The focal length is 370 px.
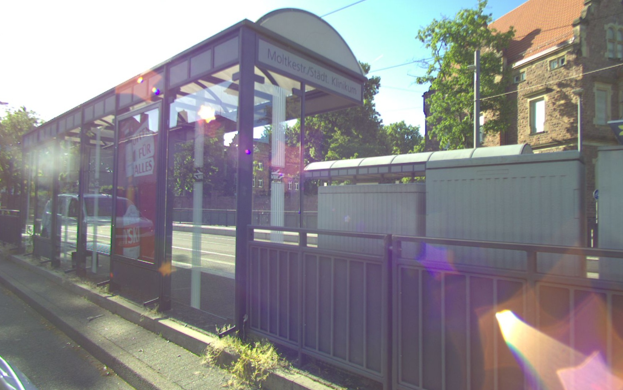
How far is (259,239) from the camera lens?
16.9 metres

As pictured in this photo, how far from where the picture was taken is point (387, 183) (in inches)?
92.9

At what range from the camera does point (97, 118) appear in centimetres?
556

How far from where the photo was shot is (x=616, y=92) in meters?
25.5

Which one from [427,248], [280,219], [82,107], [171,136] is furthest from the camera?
[427,248]

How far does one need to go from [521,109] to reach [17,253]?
1257 inches

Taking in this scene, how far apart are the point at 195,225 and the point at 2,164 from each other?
184 feet

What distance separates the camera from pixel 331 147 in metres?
38.6

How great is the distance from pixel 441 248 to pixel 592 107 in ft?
69.9

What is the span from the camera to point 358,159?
47.4ft

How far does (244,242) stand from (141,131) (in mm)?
11606

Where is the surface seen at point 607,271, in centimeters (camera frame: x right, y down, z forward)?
(679, 171, 858)

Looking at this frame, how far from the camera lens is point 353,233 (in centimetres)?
1616

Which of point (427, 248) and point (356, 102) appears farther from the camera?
point (427, 248)

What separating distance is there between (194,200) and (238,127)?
923 millimetres

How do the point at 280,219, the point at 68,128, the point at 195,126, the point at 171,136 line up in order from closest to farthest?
the point at 280,219 < the point at 195,126 < the point at 171,136 < the point at 68,128

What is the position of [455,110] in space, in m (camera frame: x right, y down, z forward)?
(10.30, -5.87, 26.81)

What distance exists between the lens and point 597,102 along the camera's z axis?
25.1 metres

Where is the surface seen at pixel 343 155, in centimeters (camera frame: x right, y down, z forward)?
(359, -422, 4156)

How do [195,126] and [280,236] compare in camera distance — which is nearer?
[195,126]

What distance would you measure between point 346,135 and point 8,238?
37.6 meters

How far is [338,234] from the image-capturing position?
21.0m

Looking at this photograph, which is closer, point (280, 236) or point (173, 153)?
point (173, 153)
